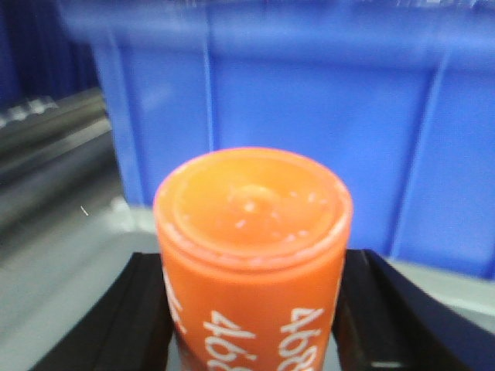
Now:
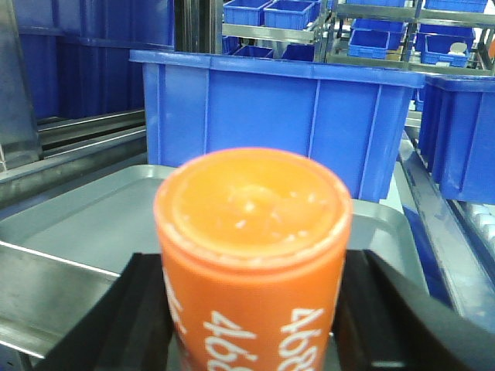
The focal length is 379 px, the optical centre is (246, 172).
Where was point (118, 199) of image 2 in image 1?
[59, 299]
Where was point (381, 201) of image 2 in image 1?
out of view
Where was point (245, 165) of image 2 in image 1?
moved
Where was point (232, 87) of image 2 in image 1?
[259, 71]
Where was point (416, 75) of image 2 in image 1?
out of view
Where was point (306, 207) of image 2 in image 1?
moved
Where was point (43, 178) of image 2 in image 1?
out of view
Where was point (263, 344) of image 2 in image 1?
moved
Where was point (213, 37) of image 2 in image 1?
out of view
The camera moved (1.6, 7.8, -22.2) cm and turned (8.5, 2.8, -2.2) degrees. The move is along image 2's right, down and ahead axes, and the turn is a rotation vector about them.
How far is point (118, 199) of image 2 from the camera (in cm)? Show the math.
Match in image 1: (59, 299)
Lens distortion: small
Without the rotation = (59, 299) rotated by (-8.5, -2.8, 2.2) degrees = (16, 361)
Parallax in y = 361 - 199 = 162 px
Pixels from centre = 361 - 172 = 189 px
Depth = (focal length * move down - pixels from centre * move ahead) / parallax = (379 * 7.8 - 189 * (-22.2)) / 162 = (2956.2 - (-4195.8)) / 162 = 7152 / 162 = 44.1 cm
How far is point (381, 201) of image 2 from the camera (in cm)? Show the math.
Match in image 1: out of view, so can't triangulate
Estimated depth ≈ 47.7 cm
